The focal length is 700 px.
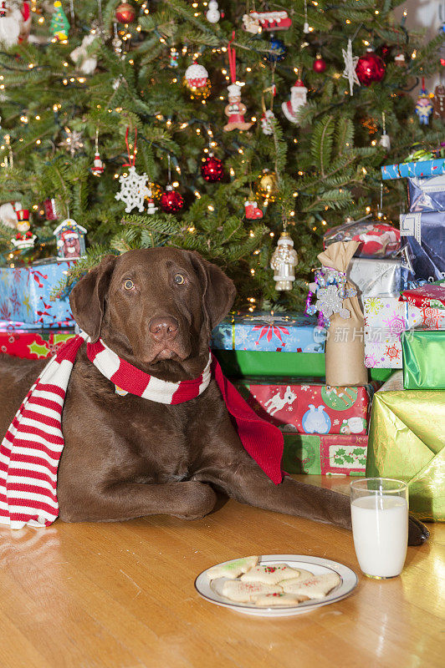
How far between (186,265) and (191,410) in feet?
1.76

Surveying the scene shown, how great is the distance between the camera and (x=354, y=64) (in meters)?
3.96

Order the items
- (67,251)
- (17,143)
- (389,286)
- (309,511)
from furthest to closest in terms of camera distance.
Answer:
(17,143)
(67,251)
(389,286)
(309,511)

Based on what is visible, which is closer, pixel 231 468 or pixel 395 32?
pixel 231 468

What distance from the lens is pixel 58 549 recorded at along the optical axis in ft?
7.29

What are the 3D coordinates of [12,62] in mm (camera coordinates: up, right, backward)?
(1503, -1161, -3854)

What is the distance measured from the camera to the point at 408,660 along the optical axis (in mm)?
1446

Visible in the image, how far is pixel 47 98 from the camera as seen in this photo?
12.9 feet

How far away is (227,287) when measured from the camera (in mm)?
2645

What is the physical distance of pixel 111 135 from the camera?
3.94 meters

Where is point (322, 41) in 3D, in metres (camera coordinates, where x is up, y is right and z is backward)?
(1.88, 0.64, -4.47)

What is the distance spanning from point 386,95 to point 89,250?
2116mm

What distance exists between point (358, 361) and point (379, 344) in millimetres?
112

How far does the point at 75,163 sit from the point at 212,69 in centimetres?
114

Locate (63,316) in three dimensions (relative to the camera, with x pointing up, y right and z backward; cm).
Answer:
(9, -81, -356)

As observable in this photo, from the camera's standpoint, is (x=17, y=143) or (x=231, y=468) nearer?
(x=231, y=468)

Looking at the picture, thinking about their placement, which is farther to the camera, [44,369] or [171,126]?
[171,126]

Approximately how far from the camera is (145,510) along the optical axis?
91.7 inches

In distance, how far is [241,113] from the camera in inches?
143

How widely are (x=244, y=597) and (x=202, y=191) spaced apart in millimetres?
2901

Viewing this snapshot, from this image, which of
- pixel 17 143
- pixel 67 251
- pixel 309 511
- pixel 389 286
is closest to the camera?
pixel 309 511

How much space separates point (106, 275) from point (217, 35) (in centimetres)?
170

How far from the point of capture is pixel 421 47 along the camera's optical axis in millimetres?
4430
